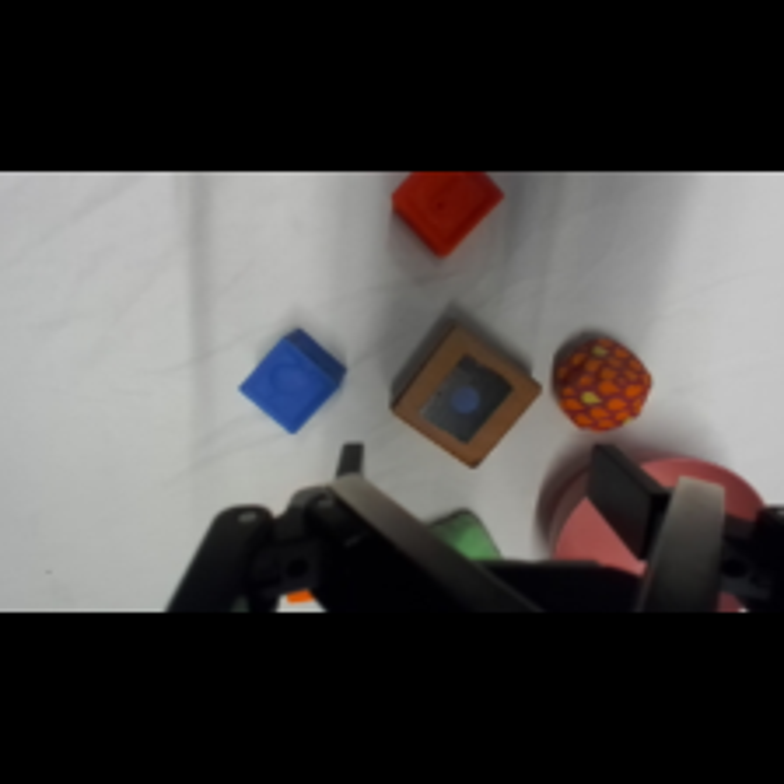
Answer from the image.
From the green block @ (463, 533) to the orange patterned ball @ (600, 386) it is 0.172 m.
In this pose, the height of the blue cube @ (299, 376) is 0.049 m.
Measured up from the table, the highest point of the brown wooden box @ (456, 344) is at 0.038 m.
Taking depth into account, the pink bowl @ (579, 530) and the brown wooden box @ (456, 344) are 0.203 m apart.
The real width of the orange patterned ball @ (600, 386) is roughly 0.065 m.
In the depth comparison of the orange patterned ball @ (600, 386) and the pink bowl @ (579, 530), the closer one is the orange patterned ball.
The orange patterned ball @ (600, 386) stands 0.051 m high.
